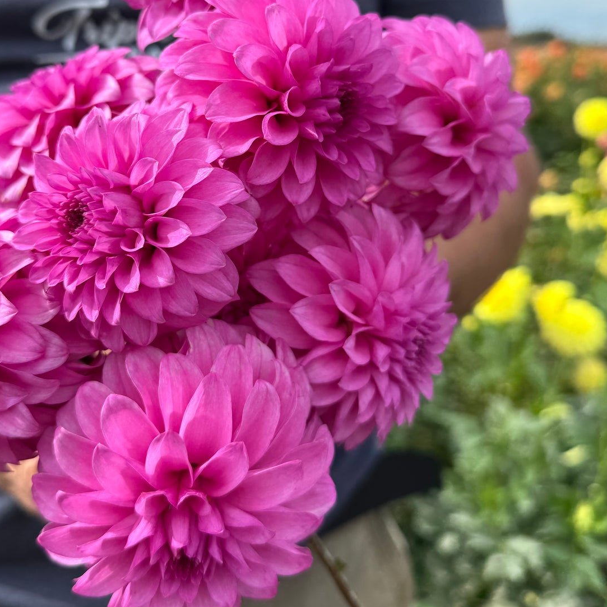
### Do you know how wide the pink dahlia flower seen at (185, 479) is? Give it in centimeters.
Around 12.7cm across.

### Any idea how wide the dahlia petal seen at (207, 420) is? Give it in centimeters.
About 2.0cm, judging by the image.

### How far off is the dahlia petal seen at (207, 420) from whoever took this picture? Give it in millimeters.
Roughly 539mm from the viewpoint.

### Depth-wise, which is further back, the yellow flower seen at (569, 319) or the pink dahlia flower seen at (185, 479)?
The farther one is the yellow flower.

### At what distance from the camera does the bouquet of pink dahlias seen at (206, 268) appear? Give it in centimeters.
It's about 53.9cm away.

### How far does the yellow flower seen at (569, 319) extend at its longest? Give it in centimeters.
Looks like 10.9cm.

